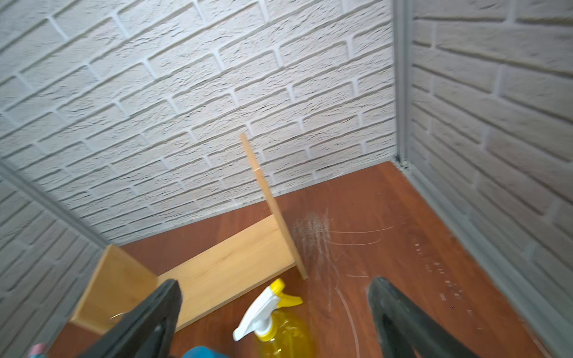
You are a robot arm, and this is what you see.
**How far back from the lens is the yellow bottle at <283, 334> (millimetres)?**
318 millimetres.

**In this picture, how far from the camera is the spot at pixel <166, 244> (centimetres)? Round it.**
76 centimetres.

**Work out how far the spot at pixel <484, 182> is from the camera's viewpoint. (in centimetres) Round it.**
37 centimetres.

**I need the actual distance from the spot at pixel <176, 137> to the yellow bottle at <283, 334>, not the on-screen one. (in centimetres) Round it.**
54 centimetres.

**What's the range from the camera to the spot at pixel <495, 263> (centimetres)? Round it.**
39 centimetres.

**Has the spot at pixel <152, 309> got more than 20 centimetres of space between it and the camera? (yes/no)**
No.

